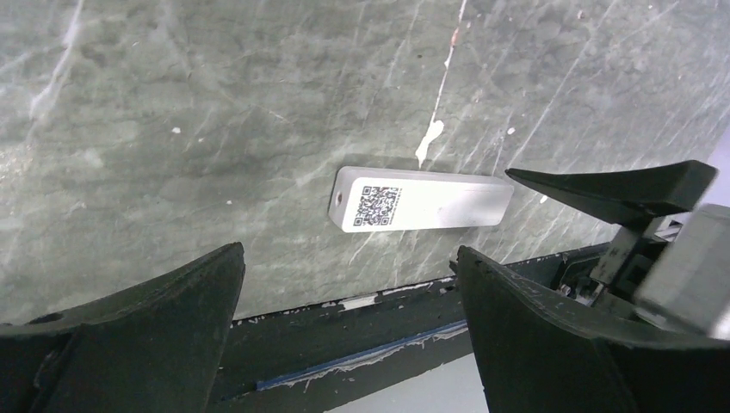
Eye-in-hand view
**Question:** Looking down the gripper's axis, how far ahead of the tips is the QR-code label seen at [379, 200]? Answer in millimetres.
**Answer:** 61

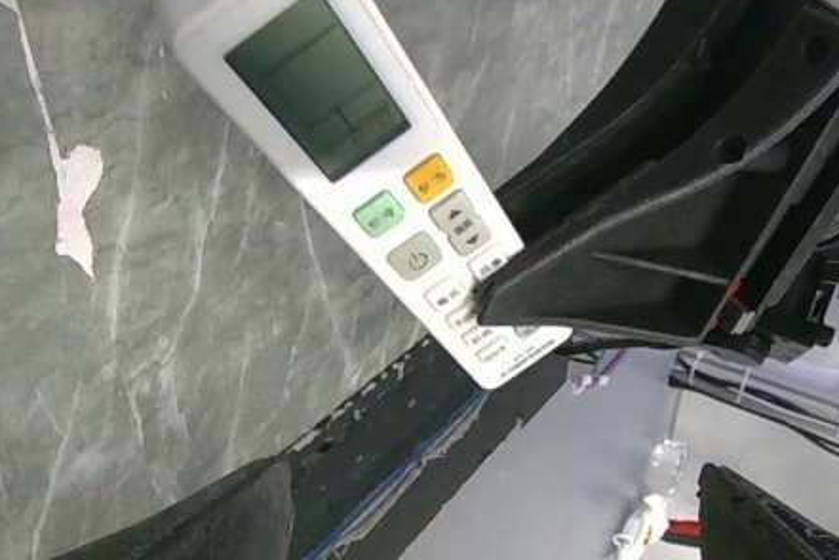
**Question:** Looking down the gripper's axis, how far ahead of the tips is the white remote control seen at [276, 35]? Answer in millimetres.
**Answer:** 62

